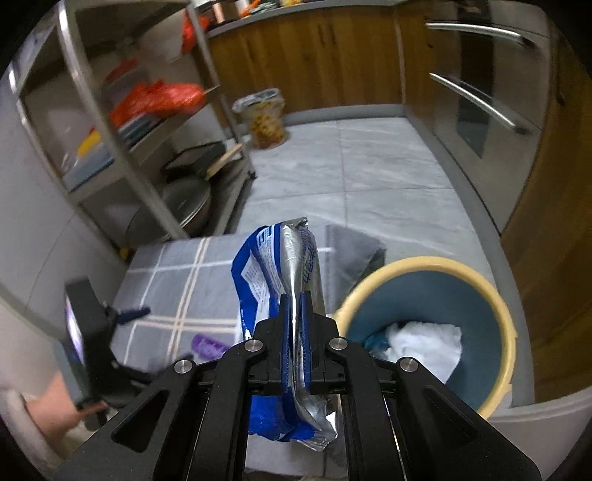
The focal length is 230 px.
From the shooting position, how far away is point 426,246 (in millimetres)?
598

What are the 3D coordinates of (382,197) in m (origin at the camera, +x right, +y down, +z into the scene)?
(0.307, -0.169, 0.764)

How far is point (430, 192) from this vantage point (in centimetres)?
73.1

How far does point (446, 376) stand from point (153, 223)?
2.649 feet

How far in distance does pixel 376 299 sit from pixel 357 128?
1158 mm

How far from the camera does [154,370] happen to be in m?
0.295

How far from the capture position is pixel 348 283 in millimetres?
422

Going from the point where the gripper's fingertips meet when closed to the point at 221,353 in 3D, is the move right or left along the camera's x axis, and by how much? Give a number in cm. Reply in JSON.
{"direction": "left", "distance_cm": 10.4}

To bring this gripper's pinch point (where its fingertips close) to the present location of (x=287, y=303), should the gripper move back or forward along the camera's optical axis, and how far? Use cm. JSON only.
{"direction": "back", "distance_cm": 2.1}

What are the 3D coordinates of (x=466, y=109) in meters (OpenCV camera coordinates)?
(0.533, -0.422, 0.467)

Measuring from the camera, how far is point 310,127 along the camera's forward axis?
1.277 m

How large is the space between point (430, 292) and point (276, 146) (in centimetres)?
112.9

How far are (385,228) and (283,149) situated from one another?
2.459 ft

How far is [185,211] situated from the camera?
22.41 inches

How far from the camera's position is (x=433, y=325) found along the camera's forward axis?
0.358 m

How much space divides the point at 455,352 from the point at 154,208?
67.0 centimetres

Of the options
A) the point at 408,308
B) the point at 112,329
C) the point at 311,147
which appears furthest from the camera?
the point at 311,147

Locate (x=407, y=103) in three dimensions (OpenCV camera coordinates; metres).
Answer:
(0.656, -0.837, 1.040)

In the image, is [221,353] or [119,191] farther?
[119,191]

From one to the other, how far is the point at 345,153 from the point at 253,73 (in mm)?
768

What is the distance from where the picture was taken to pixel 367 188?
31.89 inches

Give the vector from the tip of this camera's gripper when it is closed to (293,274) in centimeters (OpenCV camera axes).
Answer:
(-0.2, -2.0, -0.8)

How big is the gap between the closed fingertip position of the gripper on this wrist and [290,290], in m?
0.019

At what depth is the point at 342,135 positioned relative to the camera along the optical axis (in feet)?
3.710

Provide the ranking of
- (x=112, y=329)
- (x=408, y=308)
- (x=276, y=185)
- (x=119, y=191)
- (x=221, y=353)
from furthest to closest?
1. (x=276, y=185)
2. (x=119, y=191)
3. (x=408, y=308)
4. (x=221, y=353)
5. (x=112, y=329)

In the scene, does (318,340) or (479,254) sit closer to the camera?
(318,340)
